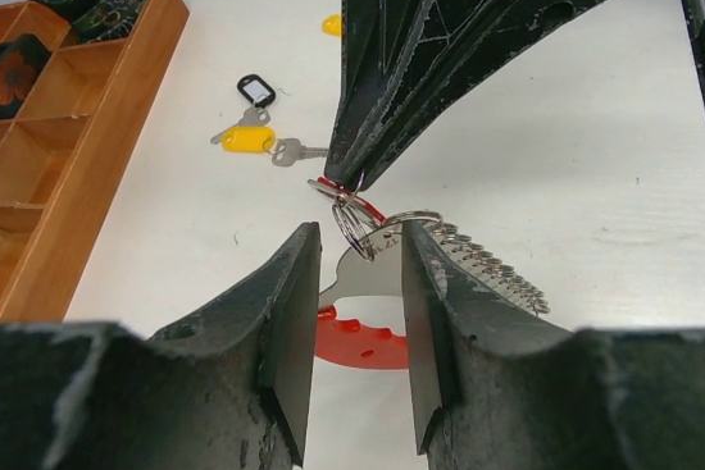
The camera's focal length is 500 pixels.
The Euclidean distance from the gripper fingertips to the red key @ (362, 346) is 9.9 cm.
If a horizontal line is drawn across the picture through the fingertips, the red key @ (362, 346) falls below it.
